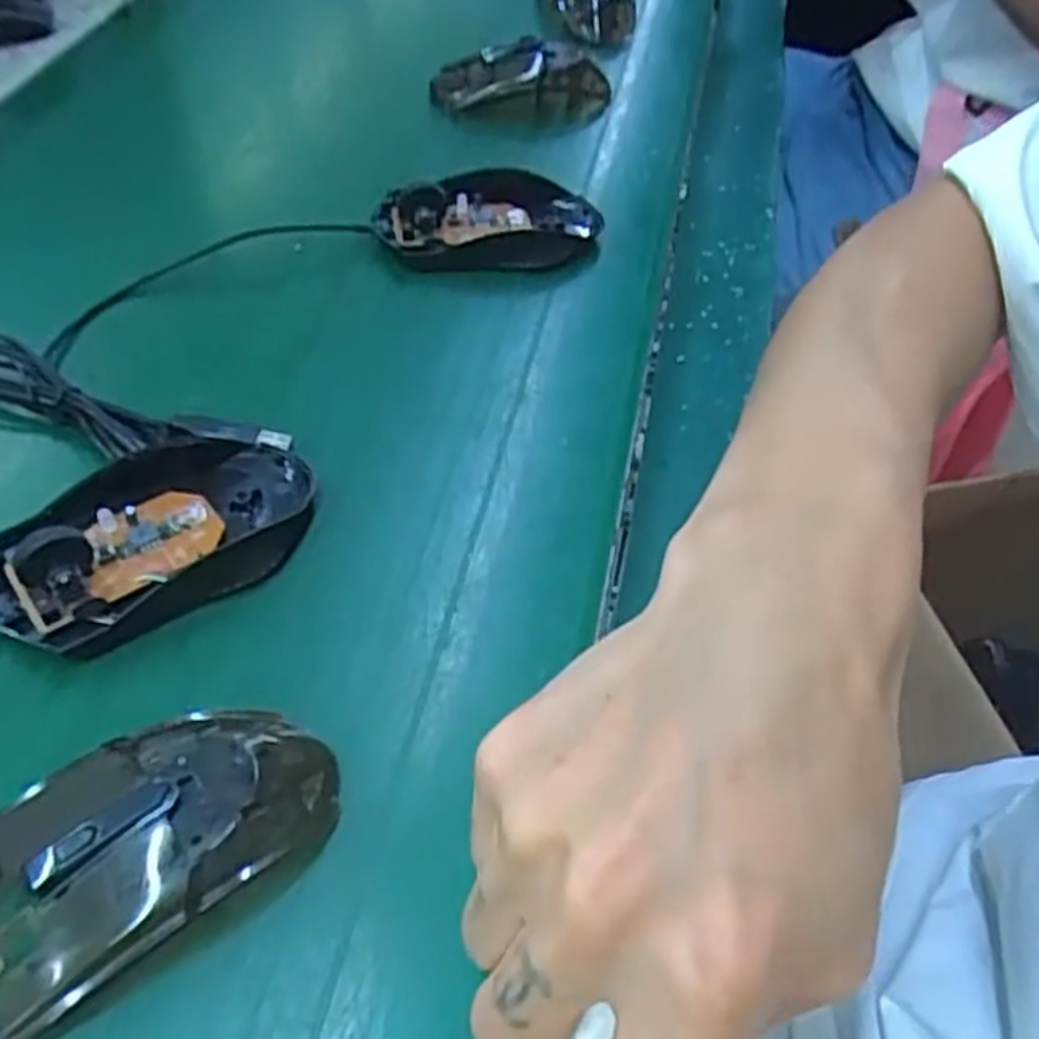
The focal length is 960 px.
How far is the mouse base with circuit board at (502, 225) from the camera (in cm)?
49.3
